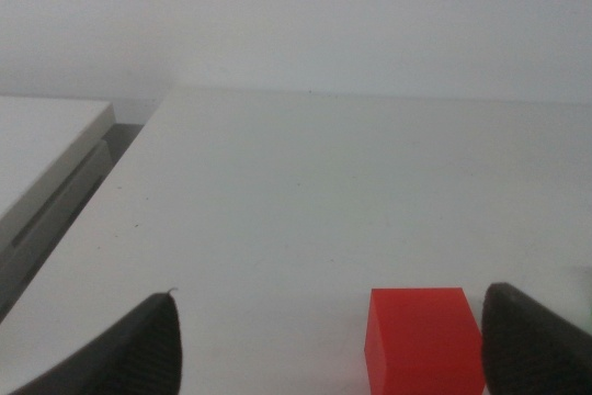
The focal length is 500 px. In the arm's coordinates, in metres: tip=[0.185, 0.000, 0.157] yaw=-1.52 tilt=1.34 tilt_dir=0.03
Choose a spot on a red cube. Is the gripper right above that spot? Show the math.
Red cube: at (422, 334)
Spot straight below the gripper: below the image
Error right in the image ≈ 0.051 m
Error up in the image ≈ 0.076 m
Image right, in the arm's axes = (cos(yaw), sin(yaw)) = (cos(-1.52), sin(-1.52)) = (0.051, -0.999)
Image up, in the arm's axes = (-sin(yaw), cos(yaw)) = (0.999, 0.051)
Move = error right × image right + error up × image up = 0.051 × (0.051, -0.999) + 0.076 × (0.999, 0.051) = (0.079, -0.047) m
Goal = tip + move = (0.185, 0.000) + (0.079, -0.047) = (0.264, -0.047) m
Distance to move = √(0.079² + (-0.047)²) = 0.092 m
Lined up (within 0.02 m)? 0.092 ≥ 0.02, so no
